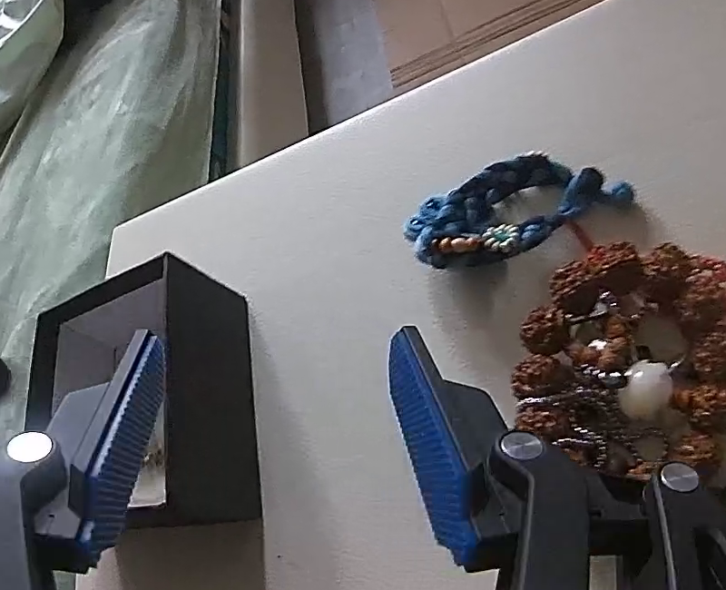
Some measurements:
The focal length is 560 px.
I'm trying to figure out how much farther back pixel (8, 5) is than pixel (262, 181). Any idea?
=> Around 288 millimetres
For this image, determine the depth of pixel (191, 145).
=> Around 523 millimetres
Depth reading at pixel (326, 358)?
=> Around 255 millimetres
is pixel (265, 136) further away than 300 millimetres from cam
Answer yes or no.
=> Yes
